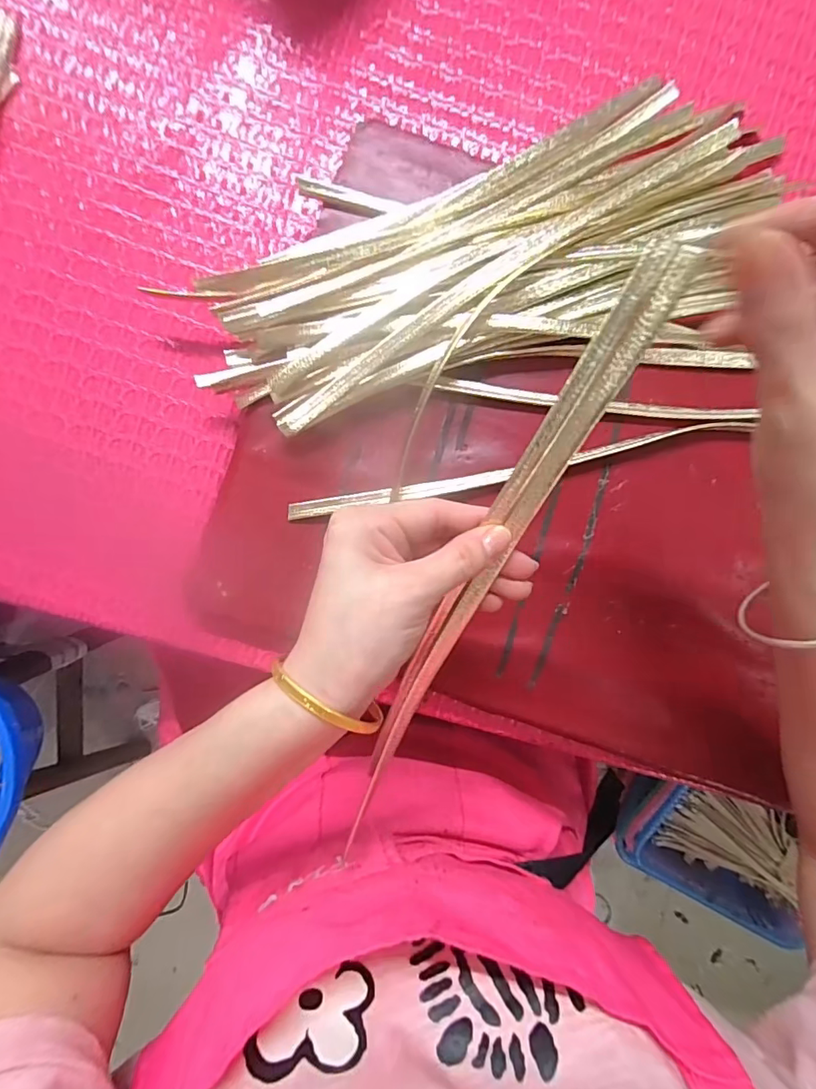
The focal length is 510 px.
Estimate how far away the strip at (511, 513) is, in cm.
22.7
